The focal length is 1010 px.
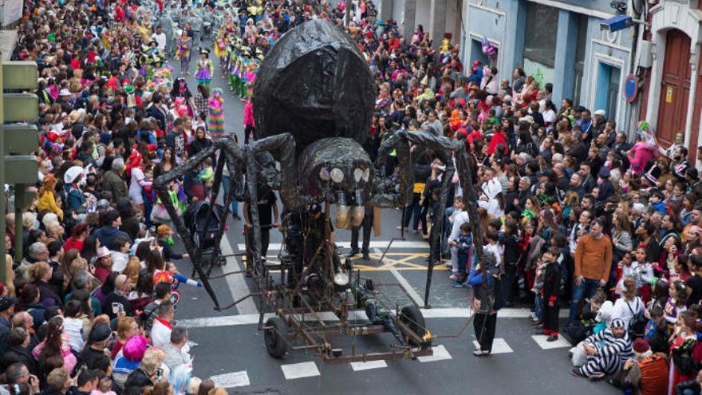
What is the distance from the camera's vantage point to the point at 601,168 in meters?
16.2

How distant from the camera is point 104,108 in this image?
1995cm

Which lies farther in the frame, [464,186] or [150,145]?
[150,145]

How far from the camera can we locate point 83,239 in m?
12.1

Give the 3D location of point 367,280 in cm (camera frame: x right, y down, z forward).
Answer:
(21, 106, 1290)

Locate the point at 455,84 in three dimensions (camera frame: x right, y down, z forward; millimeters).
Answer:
(2707, -2902, 26078)

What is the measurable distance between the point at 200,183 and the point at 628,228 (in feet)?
22.7

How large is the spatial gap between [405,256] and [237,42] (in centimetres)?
1756

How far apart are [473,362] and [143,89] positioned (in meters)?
13.6

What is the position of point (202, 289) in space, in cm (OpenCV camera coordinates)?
(-214, 132, 1454)

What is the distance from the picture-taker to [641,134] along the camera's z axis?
17.9 m

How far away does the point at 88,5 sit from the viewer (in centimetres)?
4262

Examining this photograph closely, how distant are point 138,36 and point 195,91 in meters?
4.54

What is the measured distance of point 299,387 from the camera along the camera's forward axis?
11305 mm

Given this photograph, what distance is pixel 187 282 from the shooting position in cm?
1212

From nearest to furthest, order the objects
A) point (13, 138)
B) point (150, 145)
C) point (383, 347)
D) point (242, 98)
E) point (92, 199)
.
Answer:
1. point (13, 138)
2. point (383, 347)
3. point (92, 199)
4. point (150, 145)
5. point (242, 98)

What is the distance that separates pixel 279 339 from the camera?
1179 centimetres

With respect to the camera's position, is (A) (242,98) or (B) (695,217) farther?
(A) (242,98)

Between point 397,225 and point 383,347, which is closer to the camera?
point 383,347

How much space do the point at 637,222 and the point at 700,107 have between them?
5027 mm

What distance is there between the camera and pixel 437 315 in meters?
13.7

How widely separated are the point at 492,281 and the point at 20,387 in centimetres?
577

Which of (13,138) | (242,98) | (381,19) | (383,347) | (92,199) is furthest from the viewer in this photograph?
(381,19)
